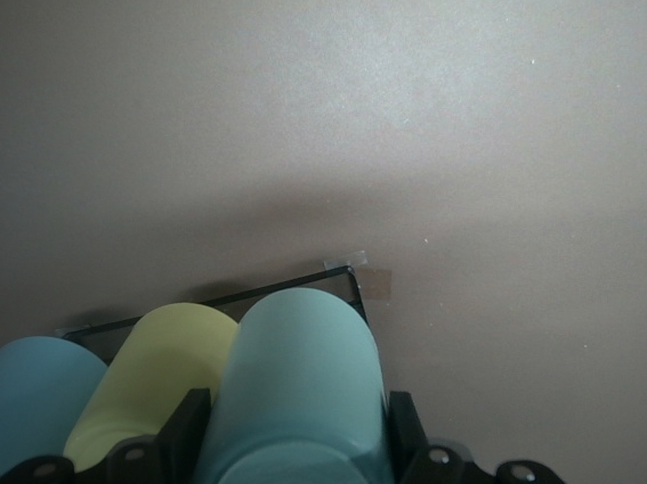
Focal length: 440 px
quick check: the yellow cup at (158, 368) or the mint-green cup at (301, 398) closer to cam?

mint-green cup

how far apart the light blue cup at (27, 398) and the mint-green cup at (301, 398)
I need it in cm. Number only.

15.5

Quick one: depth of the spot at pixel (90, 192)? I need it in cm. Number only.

30.6

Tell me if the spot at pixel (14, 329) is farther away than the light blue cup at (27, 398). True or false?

True.

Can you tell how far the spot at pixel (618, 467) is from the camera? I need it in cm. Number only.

35.6

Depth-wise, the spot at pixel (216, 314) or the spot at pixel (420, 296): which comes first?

spot at pixel (216, 314)

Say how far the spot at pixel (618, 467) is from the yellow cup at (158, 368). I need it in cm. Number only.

38.2

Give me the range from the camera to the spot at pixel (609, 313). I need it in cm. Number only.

32.5

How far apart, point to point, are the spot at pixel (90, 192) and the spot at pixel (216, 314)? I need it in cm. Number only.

14.7

